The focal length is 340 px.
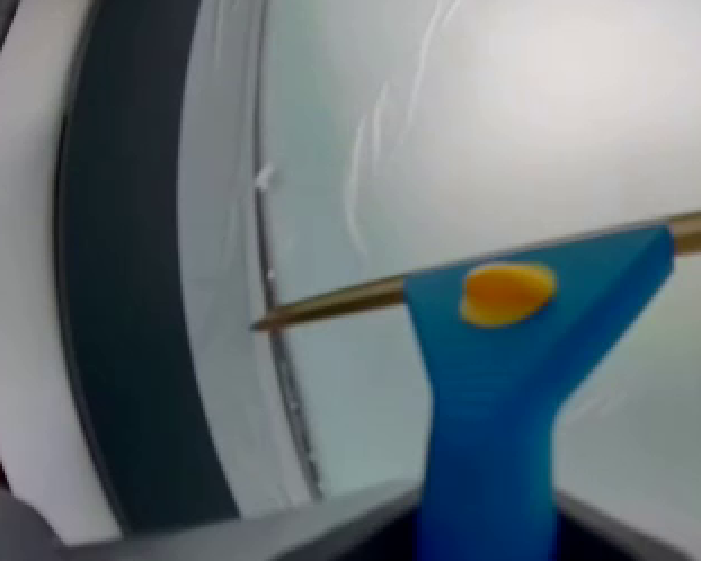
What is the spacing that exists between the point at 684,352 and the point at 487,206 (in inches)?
3.50

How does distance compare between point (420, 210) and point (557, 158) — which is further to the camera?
point (420, 210)

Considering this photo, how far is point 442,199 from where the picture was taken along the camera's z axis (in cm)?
13.6

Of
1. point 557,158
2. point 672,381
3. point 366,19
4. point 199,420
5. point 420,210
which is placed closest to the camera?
point 672,381

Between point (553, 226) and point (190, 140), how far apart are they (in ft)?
0.71

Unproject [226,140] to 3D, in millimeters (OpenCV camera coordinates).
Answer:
(-85, -91, 231)

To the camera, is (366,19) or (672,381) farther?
(366,19)

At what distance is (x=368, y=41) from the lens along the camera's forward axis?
0.548 ft

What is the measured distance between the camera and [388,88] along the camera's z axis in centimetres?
15.7

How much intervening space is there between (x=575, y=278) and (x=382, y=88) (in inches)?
5.22

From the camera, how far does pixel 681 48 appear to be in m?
0.07

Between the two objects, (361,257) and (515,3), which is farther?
(361,257)

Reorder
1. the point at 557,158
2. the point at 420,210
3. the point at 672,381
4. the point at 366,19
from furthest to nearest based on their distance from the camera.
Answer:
the point at 366,19, the point at 420,210, the point at 557,158, the point at 672,381

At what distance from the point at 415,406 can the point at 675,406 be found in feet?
0.36

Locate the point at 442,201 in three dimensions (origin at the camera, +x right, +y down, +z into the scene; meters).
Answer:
(0.037, -0.033, 0.136)

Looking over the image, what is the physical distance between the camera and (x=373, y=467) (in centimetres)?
17.9

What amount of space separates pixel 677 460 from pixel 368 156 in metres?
0.19

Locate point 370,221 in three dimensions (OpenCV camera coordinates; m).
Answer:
(0.009, -0.028, 0.166)

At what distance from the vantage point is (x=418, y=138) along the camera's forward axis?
0.14 m

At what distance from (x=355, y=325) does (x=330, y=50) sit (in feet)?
0.52

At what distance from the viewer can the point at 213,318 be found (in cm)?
21.3

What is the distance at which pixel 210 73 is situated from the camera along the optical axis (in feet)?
0.74

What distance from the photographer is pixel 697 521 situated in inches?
2.37
